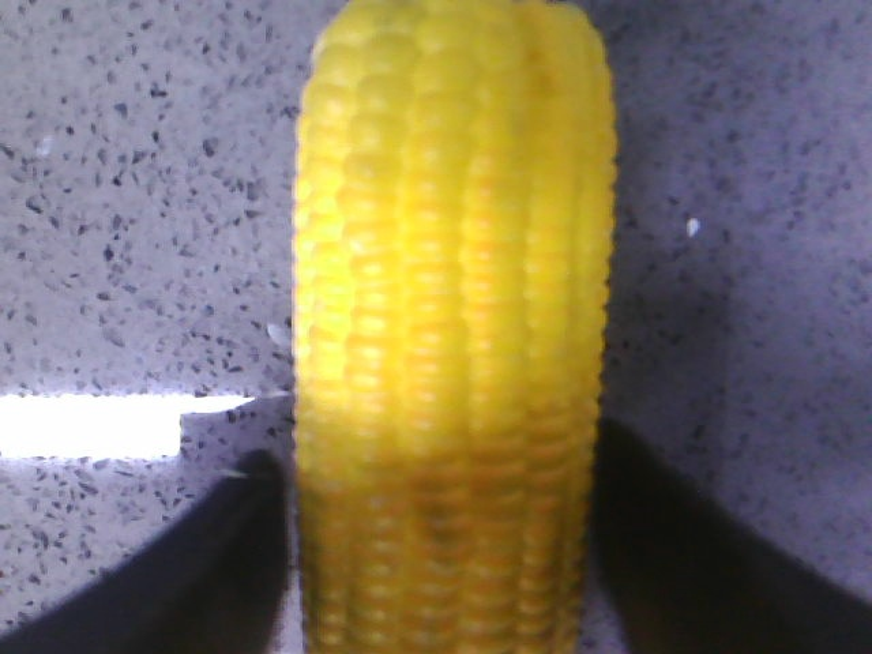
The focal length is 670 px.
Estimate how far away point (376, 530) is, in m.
0.094
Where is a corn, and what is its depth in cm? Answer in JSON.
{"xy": [453, 191], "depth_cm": 9.0}
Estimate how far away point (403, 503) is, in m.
0.093
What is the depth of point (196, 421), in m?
0.138
